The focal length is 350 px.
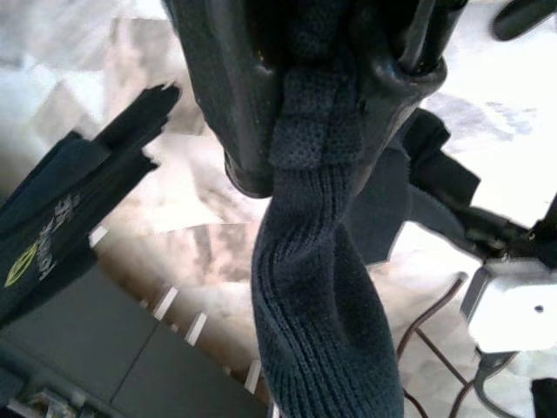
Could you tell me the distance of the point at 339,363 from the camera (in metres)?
0.067

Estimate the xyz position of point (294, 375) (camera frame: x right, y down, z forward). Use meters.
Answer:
(0.003, 0.030, 0.065)

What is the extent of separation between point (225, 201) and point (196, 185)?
10.5 centimetres

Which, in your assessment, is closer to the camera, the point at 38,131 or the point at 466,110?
the point at 466,110

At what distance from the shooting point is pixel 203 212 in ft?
3.810

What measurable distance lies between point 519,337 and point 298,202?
0.644 feet

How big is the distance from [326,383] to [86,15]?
43.11 inches

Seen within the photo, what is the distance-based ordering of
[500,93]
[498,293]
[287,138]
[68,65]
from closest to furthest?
1. [287,138]
2. [498,293]
3. [500,93]
4. [68,65]

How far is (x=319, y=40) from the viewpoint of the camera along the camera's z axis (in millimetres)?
56

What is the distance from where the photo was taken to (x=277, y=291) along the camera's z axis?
0.207 ft

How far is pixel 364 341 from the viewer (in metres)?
0.076

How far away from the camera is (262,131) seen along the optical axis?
0.063 metres

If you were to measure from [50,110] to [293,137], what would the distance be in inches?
50.87

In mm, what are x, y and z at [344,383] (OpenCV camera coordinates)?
(13, 32, 66)

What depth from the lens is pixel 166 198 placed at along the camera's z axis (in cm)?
116.5

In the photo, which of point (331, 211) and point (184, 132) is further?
point (184, 132)

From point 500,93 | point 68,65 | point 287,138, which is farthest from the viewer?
point 68,65

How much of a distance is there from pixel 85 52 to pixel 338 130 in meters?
1.111

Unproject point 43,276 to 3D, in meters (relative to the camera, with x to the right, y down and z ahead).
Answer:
(-0.444, 0.118, 0.651)

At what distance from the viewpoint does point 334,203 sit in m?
0.062

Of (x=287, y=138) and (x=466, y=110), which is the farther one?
(x=466, y=110)

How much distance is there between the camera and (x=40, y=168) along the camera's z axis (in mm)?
485

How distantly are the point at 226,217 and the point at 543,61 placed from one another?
90.7 centimetres
